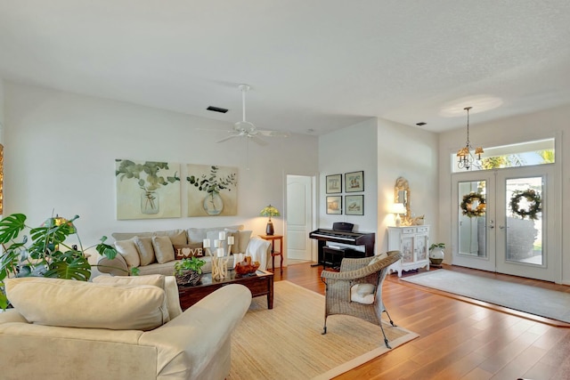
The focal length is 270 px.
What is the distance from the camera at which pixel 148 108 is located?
4883 mm

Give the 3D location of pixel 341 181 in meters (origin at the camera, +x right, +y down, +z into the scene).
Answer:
(1.27, -0.18, 6.14)

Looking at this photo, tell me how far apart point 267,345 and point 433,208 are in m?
5.33

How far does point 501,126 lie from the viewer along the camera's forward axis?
5480 millimetres

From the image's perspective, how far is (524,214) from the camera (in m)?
5.16

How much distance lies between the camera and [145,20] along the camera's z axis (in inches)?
97.7

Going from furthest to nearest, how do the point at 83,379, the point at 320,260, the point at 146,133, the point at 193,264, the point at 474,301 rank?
the point at 320,260, the point at 146,133, the point at 474,301, the point at 193,264, the point at 83,379

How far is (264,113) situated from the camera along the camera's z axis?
16.9ft

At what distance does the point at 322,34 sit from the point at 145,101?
10.8 feet

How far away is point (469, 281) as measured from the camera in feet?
15.7

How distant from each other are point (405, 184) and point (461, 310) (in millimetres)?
2726

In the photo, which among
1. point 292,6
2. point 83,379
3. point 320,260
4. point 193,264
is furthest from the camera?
point 320,260

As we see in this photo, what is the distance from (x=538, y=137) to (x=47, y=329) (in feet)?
23.0

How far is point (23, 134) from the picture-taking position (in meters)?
3.94

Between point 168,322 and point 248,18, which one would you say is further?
point 248,18

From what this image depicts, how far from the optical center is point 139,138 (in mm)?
4809

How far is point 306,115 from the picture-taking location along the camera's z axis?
526 centimetres

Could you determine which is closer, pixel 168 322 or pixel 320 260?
pixel 168 322

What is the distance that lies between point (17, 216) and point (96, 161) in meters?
2.42

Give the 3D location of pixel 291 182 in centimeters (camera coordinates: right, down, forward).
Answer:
(17, -19, 714)

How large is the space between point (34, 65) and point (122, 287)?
3.61 meters

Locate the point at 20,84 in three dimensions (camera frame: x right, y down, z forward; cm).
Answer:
(-380, -152, 391)

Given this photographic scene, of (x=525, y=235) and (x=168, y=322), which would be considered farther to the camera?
(x=525, y=235)
